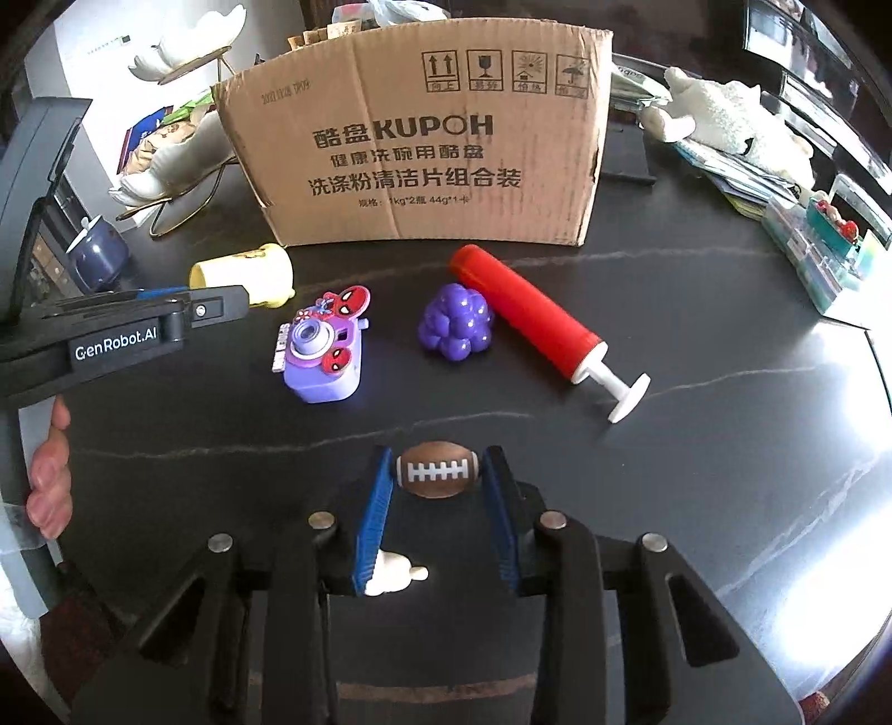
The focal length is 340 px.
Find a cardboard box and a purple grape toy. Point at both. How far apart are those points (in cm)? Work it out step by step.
Cardboard box: pixel (447, 129), depth ≈ 15.4 cm
Purple grape toy: pixel (456, 320), depth ≈ 16.2 cm
Difference in the image plane ≈ 10.6 cm
Depth difference = 16.2 − 15.4 = 0.8 cm
Straight-line distance = √(difference in the image plane² + depth difference²) = √(10.6² + 0.8²) = 10.6 cm
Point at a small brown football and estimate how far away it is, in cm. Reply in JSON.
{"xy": [435, 469], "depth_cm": 11.7}
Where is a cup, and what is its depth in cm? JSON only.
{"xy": [261, 270], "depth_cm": 17.9}
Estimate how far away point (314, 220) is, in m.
0.224
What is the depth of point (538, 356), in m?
0.173
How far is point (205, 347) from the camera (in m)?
0.208
